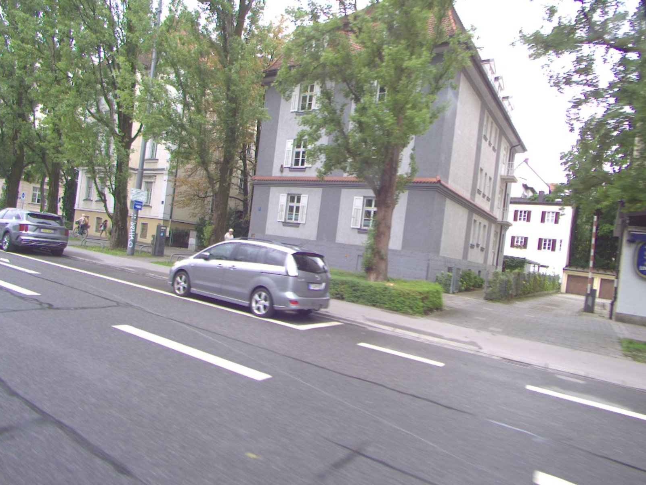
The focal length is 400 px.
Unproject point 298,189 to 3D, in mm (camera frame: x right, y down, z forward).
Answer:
(-1437, -3146, 24760)

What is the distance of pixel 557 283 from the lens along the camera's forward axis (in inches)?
1611

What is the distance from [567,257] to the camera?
1812 inches

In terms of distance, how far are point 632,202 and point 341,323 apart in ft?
28.2

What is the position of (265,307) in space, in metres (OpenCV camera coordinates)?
(-1.23, 1.36, 8.71)

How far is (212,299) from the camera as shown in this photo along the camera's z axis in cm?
1056

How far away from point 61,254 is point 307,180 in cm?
1282

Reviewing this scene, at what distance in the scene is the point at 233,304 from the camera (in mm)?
10029

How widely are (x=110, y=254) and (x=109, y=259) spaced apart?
2.77m

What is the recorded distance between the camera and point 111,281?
1152 cm

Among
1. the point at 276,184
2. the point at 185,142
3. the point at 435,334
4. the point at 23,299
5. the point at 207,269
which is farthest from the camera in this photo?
the point at 276,184

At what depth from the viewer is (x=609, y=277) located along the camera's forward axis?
40642 millimetres

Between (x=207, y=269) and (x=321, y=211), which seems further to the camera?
(x=321, y=211)

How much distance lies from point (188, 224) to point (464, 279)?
23603 mm

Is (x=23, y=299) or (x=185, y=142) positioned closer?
(x=23, y=299)

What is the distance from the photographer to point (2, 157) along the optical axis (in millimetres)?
31467

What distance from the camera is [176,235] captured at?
106 feet

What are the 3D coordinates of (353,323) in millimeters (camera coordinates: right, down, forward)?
(740, 1862, 9398)

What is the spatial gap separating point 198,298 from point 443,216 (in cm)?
1414

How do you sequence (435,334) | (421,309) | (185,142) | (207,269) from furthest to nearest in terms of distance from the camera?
1. (185,142)
2. (421,309)
3. (207,269)
4. (435,334)

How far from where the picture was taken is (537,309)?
622 inches

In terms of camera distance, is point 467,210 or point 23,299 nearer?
point 23,299

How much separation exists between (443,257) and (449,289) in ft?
7.35
